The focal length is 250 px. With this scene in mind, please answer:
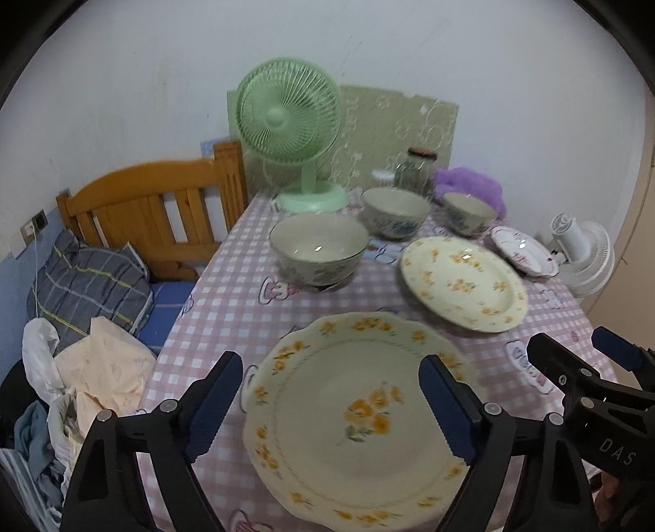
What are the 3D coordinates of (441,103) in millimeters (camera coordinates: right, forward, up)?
(284, 470, 465)

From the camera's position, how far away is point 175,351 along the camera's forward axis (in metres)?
0.251

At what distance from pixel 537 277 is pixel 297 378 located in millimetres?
491

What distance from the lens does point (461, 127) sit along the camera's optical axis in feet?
1.656

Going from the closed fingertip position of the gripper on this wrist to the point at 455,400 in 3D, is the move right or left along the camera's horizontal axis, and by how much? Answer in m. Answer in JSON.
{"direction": "right", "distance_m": 0.044}

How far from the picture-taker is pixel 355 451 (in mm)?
182

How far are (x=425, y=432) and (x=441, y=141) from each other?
658mm

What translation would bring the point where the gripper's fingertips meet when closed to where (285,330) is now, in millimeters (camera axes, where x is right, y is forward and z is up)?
(-52, 158, -18)

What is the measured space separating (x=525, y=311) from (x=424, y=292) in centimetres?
15.7

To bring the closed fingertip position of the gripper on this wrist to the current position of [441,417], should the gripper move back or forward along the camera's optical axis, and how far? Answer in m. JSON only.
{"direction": "back", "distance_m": 0.049}

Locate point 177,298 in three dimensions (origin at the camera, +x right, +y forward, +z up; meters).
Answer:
(-0.502, 0.716, -0.040)

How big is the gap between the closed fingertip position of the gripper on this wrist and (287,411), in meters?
0.111

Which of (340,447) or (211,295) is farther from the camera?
(211,295)

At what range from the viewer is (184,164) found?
56.0 centimetres

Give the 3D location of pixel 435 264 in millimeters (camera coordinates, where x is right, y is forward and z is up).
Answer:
(168, 374, 33)

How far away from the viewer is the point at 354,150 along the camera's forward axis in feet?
1.904

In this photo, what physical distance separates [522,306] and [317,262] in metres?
0.288

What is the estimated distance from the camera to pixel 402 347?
0.253 metres

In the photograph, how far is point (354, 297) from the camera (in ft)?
1.095

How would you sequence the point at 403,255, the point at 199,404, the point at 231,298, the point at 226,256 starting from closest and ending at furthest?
the point at 199,404 < the point at 231,298 < the point at 403,255 < the point at 226,256

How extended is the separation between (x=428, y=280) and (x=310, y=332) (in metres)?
0.198

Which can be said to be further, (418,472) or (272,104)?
(272,104)

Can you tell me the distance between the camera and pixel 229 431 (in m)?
0.194

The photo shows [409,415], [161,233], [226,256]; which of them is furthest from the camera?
[161,233]

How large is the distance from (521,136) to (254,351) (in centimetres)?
85.6

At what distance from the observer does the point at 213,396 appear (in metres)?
0.078

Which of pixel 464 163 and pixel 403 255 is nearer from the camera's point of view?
pixel 403 255
